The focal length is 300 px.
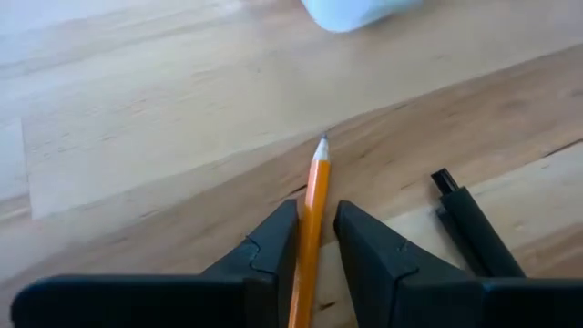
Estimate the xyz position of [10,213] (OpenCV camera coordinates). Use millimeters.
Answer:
(-80, 13, 82)

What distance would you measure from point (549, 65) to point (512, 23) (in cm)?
1.8

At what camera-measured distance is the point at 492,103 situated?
0.091 m

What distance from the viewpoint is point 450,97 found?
0.092 metres

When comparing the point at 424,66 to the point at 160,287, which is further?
the point at 424,66

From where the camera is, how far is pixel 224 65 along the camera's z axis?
94 millimetres

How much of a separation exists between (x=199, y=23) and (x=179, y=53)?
0.013m

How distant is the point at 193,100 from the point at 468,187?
8.6 centimetres

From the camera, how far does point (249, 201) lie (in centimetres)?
8.4

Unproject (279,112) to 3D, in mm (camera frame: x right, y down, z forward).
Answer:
(-4, -17, 90)

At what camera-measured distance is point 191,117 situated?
90 millimetres

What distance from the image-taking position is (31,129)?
0.089 metres

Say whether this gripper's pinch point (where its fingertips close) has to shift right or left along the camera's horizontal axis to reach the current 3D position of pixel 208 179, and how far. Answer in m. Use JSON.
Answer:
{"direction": "left", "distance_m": 0.035}

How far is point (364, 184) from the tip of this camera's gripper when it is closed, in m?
0.030

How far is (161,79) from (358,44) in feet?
0.211

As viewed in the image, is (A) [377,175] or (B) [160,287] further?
(A) [377,175]

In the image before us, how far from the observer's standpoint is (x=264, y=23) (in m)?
0.098

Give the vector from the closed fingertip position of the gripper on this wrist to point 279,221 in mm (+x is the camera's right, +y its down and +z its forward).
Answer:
(-14, -6, -39)

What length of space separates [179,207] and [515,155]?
99 millimetres

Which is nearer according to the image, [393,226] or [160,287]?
[160,287]

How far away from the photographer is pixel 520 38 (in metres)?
0.097

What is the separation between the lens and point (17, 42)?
9.6cm

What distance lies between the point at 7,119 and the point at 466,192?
137 millimetres

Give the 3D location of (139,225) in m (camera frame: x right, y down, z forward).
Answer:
(-0.043, 0.016, 0.082)
